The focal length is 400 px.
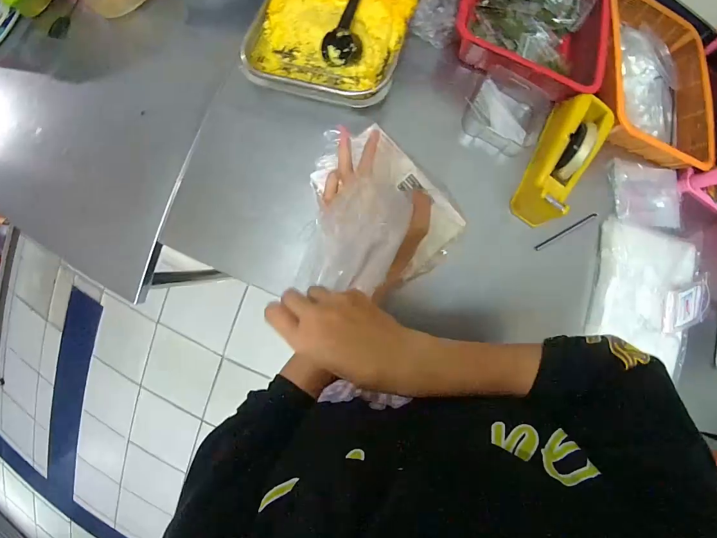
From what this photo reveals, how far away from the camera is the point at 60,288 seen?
1.363m

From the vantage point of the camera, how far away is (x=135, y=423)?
142.8cm

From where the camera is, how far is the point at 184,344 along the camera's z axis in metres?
1.419

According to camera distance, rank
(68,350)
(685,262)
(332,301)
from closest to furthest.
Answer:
1. (332,301)
2. (685,262)
3. (68,350)

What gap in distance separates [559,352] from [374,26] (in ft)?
1.548

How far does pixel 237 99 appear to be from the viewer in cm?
56.4

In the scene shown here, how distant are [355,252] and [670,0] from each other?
698mm

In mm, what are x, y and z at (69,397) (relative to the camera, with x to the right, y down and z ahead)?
(-1346, 635, 1427)

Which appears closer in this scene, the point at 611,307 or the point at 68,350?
the point at 611,307

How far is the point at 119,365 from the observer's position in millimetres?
1407

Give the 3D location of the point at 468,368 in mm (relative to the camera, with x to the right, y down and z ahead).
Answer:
(83, 75, 284)

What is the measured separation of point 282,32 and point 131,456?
1.809 m

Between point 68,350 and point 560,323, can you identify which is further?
point 68,350

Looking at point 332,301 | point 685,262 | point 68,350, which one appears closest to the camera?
point 332,301

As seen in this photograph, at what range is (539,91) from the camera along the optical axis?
1.608 ft

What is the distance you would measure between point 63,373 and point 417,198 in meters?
1.831

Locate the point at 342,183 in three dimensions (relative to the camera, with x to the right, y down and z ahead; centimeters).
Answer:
(-1.7, -8.9, 40.8)

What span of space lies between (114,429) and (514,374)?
1.801 metres

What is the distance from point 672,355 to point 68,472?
8.085ft

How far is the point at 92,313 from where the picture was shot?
4.478 feet

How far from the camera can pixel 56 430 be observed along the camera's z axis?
144.8cm

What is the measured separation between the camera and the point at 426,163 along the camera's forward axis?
55.2 cm
